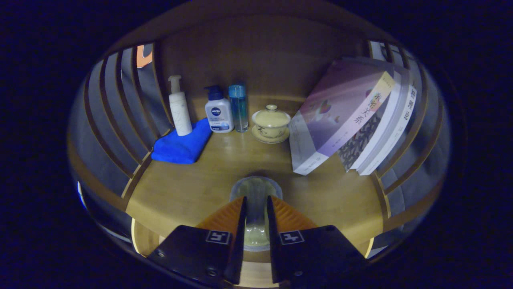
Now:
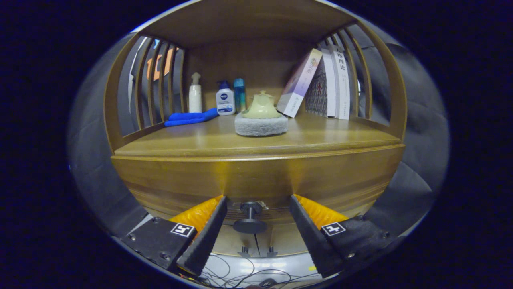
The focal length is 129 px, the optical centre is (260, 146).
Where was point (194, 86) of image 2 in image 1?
[174, 96]
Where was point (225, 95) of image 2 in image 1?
[217, 110]
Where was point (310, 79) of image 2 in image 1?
[352, 133]
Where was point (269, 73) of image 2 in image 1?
[286, 73]
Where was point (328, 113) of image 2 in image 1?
[350, 168]
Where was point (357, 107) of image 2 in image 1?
[385, 172]
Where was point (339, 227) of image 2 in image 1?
on the gripper
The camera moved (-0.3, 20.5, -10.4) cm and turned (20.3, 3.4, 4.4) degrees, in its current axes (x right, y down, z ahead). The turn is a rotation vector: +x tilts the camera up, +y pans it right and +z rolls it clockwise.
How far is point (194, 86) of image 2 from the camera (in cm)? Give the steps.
In image 1: (174, 96)
Lens distortion: too large to triangulate
Depth by eye ≈ 36.3 cm
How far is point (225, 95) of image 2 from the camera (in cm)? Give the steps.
In image 1: (217, 110)
Lens distortion: too large to triangulate
Depth by eye ≈ 38.0 cm
